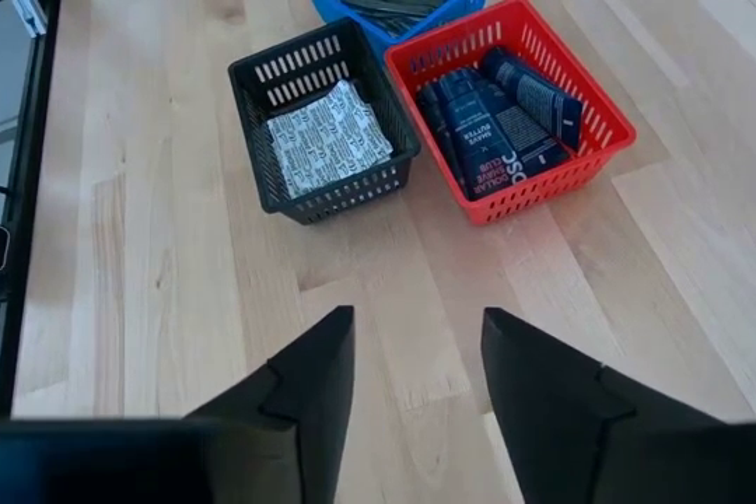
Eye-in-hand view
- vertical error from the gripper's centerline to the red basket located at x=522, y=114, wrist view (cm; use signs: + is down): -3.3
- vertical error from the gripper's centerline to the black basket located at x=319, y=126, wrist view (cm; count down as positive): -2.1
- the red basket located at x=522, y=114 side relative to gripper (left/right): right
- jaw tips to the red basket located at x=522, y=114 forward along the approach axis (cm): 25.2
